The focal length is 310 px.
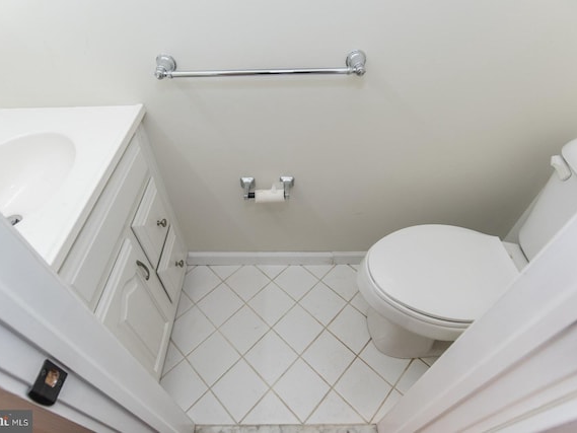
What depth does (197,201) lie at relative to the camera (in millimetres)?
1306

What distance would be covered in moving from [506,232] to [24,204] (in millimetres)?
1814

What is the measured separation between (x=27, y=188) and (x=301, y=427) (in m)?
1.17

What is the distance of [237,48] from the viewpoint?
34.4 inches

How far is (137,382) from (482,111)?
1221 mm

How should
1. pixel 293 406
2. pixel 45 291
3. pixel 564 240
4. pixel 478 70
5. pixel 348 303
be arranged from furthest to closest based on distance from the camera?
pixel 348 303
pixel 293 406
pixel 478 70
pixel 45 291
pixel 564 240

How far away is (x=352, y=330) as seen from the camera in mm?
1354

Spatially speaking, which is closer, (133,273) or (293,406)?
(133,273)

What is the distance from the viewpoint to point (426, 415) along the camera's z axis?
68 cm

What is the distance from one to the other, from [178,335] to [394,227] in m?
1.07

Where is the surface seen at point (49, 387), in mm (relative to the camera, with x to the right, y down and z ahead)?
(-299, 214, 385)

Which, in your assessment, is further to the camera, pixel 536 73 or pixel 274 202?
pixel 274 202

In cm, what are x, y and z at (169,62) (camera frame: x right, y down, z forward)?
(-34, -44, 88)

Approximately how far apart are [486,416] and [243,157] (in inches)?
38.2

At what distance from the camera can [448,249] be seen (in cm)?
106

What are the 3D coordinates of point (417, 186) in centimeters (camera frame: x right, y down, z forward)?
(52, -12, 124)

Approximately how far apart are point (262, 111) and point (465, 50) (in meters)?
0.61

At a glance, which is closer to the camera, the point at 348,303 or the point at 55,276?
the point at 55,276

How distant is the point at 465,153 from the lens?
113 centimetres

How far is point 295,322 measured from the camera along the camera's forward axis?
1.38 meters

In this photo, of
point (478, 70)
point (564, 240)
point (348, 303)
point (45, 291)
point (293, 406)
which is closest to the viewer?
point (564, 240)

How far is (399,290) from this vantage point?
3.16ft

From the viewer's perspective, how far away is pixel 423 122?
1.04 meters
